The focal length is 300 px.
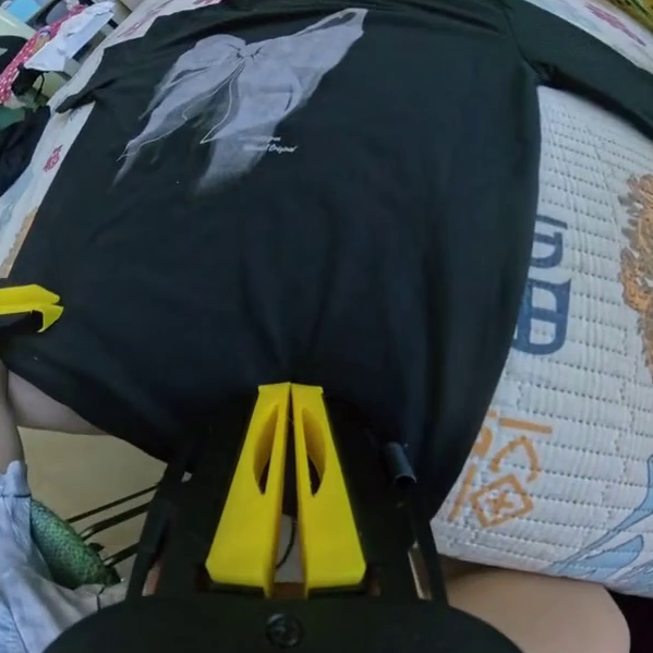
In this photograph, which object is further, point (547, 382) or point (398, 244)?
point (398, 244)

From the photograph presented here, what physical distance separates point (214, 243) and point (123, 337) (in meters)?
0.093

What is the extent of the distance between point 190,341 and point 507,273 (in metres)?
0.180

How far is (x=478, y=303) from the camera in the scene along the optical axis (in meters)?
0.140

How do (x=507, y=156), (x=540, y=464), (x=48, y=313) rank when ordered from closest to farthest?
(x=540, y=464), (x=507, y=156), (x=48, y=313)

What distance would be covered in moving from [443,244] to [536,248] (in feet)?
0.177

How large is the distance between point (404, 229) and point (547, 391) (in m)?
0.107

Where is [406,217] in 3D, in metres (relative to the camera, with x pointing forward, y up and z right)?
(0.160, 0.059, 0.043)

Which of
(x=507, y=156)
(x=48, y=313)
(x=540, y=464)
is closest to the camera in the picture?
(x=540, y=464)

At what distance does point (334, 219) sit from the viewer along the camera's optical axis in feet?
0.556

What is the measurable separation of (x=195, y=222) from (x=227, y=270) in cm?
4.9

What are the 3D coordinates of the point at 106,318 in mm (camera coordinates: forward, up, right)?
(195, 13, -164)

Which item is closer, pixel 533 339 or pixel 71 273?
pixel 533 339

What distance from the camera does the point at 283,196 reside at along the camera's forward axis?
0.181 meters

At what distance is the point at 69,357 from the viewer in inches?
7.71

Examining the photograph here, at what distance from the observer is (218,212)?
190 mm

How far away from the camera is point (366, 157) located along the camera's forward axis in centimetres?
17.4

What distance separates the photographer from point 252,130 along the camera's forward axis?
0.202 meters

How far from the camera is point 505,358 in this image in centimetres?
13.1

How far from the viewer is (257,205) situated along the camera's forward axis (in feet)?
0.603

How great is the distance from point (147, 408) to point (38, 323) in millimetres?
147

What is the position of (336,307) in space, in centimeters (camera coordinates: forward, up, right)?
(15.8, 1.0, 0.5)

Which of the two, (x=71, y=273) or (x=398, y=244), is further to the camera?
(x=71, y=273)
